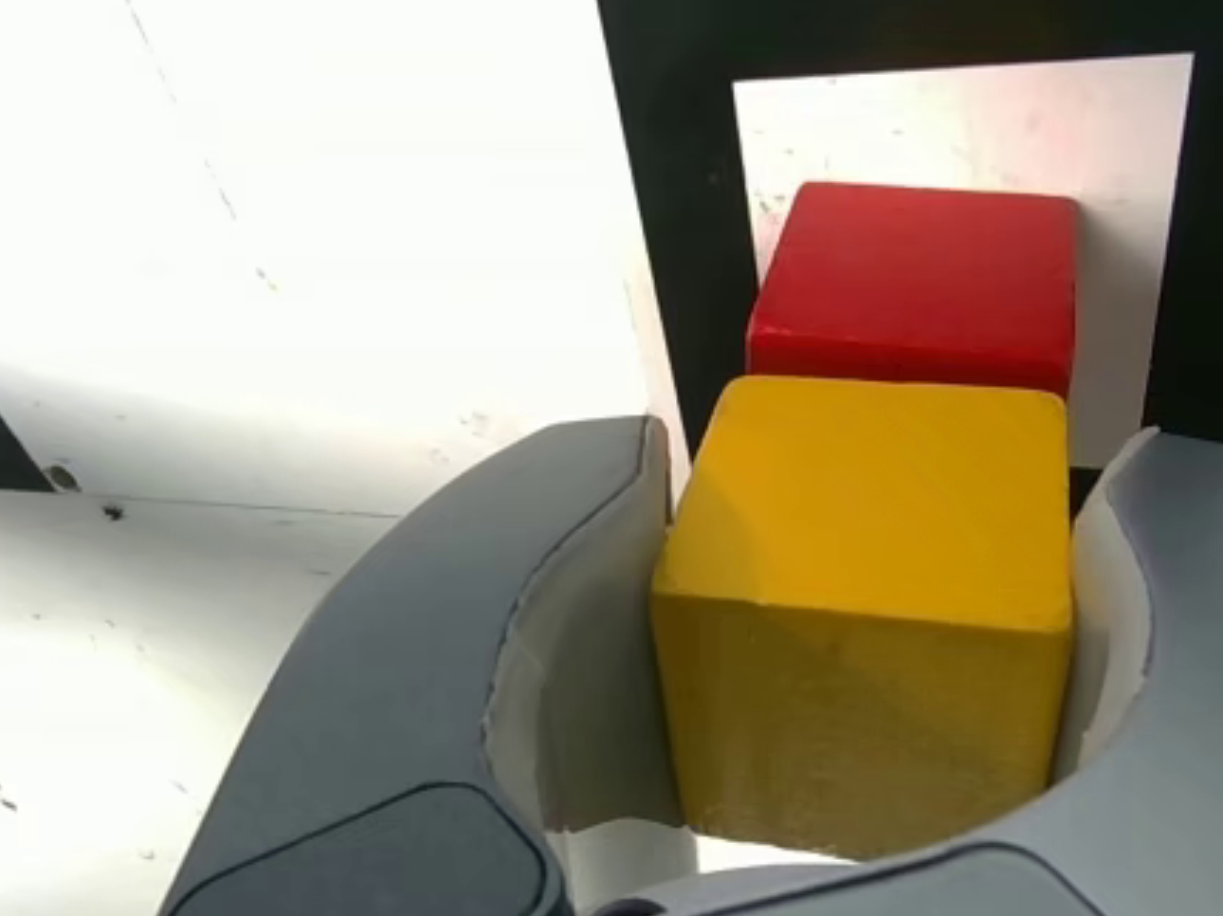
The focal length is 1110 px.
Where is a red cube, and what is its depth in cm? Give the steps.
Location: (922, 285)
Opposite edges: (767, 274), (1079, 297)
Span in pixels = √((1079 − 767)² + (297 − 274)²) = 313 px
Actual span ≈ 4.0 cm
Depth = focal length × actual span ÷ span in pixels = 1110 × 4.0 ÷ 313 = 14.2 cm
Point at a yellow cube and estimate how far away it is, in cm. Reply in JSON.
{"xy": [868, 604], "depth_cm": 9.9}
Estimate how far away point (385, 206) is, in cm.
19.0
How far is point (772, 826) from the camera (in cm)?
11.8
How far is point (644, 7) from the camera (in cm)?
15.5
